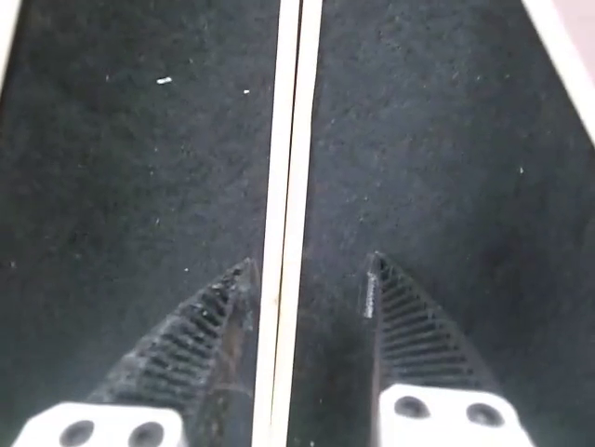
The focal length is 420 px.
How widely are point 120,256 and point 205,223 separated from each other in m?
0.031

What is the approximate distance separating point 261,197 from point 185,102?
4.0cm

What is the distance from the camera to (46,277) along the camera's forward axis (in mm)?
143

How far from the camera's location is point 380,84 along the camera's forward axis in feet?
0.470

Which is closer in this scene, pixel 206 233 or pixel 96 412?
pixel 96 412

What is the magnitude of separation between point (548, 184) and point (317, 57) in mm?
94

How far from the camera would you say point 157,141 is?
14.0 cm

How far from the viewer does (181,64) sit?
0.139m

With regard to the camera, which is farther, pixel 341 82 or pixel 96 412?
pixel 341 82

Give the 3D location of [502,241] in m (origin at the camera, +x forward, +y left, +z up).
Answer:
(0.152, -0.070, -0.006)

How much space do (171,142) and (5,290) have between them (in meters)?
0.075

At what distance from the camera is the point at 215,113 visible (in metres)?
0.141

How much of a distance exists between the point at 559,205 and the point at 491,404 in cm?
10.0

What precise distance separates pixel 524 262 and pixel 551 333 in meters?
0.030

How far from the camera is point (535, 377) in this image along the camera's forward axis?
6.20 inches

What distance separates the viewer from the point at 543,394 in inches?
6.24

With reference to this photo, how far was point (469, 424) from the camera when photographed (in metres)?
0.077

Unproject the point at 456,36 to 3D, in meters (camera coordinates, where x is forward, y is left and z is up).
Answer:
(0.144, -0.051, 0.064)

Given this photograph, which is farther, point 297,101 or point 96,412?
point 297,101

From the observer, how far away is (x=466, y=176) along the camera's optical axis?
0.488 ft

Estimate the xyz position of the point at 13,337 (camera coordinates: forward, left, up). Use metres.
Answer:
(0.142, 0.100, -0.038)
